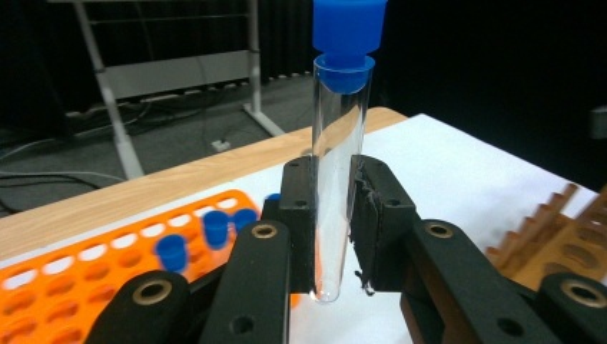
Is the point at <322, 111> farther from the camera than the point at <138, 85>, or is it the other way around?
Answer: The point at <138, 85>
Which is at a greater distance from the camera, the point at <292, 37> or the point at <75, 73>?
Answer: The point at <292, 37>
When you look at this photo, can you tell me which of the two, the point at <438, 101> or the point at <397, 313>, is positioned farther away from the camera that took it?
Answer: The point at <438, 101>
